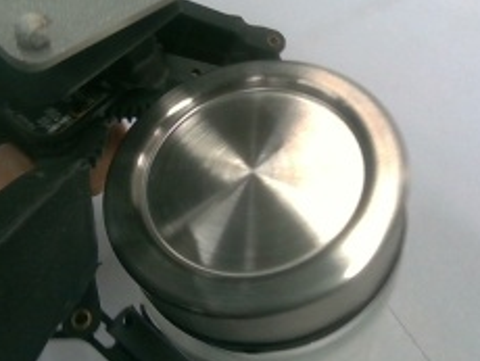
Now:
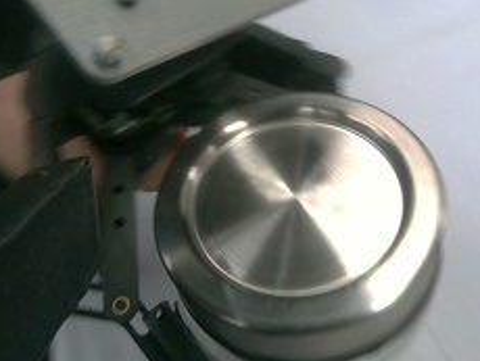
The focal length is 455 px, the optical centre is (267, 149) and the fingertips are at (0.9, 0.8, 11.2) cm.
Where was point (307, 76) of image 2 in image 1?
[247, 52]
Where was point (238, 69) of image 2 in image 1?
[173, 52]
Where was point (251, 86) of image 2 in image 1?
[189, 67]
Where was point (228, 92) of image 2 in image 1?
[165, 76]
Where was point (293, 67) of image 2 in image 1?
[231, 44]
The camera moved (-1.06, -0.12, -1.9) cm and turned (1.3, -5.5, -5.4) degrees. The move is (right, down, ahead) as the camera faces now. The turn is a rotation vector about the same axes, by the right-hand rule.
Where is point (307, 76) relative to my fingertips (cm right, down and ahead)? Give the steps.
In image 1: (247, 52)
Lens distortion: small
Without the rotation = (247, 52) rotated by (-1.3, 5.5, 5.4) degrees = (299, 63)
Parallax in y = 63 - 76 = -13 px
Pixels from centre = 63 - 149 = -86 px
Depth = (focal length · move down - pixels from centre · move ahead) / parallax = (455 · (-0.12) - (-86) · (-1.9)) / (-13) = (-54.6 - 163.4) / (-13) = -218 / (-13) = 16.8 cm
Right of the camera = (x - centre x) · depth / focal length = (307 - 267) · 16.8 / 455 = 1.5 cm
Down from the camera = (y - centre y) · depth / focal length = (76 - 149) · 16.8 / 455 = -2.7 cm
Offset = (right, down, depth) - fingertips = (1.5, -2.7, 16.8) - (0.9, 0.8, 11.2) = (0.6, -3.5, 5.6) cm
Between the fingers? no
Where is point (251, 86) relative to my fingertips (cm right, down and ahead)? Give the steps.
In image 1: (189, 67)
Lens distortion: small
Without the rotation = (189, 67) rotated by (-1.3, 5.5, 5.4) degrees = (241, 74)
Parallax in y = 74 - 86 = -12 px
Pixels from centre = 74 - 149 = -75 px
Depth = (focal length · move down - pixels from centre · move ahead) / parallax = (455 · (-0.12) - (-75) · (-1.9)) / (-12) = (-54.6 - 142.5) / (-12) = -197.1 / (-12) = 16.4 cm
Right of the camera = (x - centre x) · depth / focal length = (251 - 267) · 16.4 / 455 = -0.6 cm
Down from the camera = (y - centre y) · depth / focal length = (86 - 149) · 16.4 / 455 = -2.3 cm
Offset = (right, down, depth) - fingertips = (-0.6, -2.3, 16.4) - (0.9, 0.8, 11.2) = (-1.5, -3.1, 5.2) cm
Between the fingers? no
